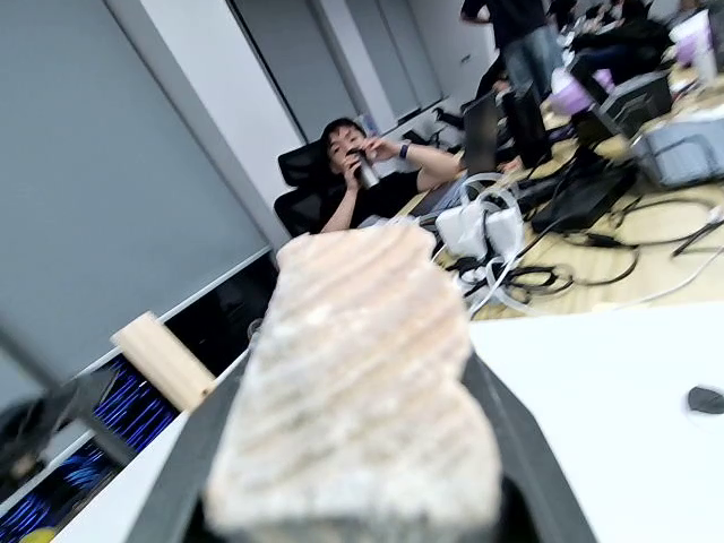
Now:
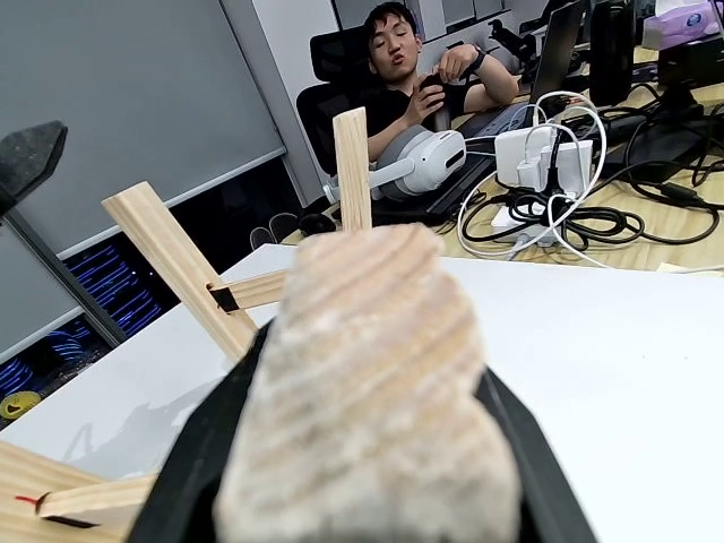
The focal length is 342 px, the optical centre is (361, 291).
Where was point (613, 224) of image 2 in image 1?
[549, 276]
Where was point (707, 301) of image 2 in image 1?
[633, 334]
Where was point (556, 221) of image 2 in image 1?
[500, 281]
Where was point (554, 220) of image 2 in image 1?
[499, 280]
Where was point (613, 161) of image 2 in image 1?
[542, 218]
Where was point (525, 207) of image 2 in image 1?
[474, 273]
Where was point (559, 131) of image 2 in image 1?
[485, 206]
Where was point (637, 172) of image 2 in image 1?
[564, 224]
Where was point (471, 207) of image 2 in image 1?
hidden
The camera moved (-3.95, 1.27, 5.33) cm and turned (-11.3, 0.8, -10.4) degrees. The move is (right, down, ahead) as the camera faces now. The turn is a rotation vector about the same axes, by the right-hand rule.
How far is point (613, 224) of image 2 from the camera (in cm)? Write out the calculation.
Same point in image 1: (549, 276)
Lens distortion: small
With the camera's turn undone = (549, 276) rotated by (11.3, -0.8, 10.4) degrees = (552, 242)
Parallax in x = 552 - 613 = -61 px
Pixels from centre = 552 - 361 = 191 px
Depth = (focal length × move right - pixels from centre × move ahead) / parallax = (342 × (-3.95) - 191 × 5.33) / (-61) = (-1350.9 - 1018.03) / (-61) = -2368.93 / (-61) = 38.8 cm
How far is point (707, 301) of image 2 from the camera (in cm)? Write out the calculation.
Same point in image 1: (633, 334)
Lens distortion: small
With the camera's turn undone = (633, 334) rotated by (11.3, -0.8, 10.4) degrees = (615, 313)
Parallax in x = 615 - 707 = -92 px
Pixels from centre = 615 - 361 = 254 px
Depth = (focal length × move right - pixels from centre × move ahead) / parallax = (342 × (-3.95) - 254 × 5.33) / (-92) = (-1350.9 - 1353.82) / (-92) = -2704.72 / (-92) = 29.4 cm
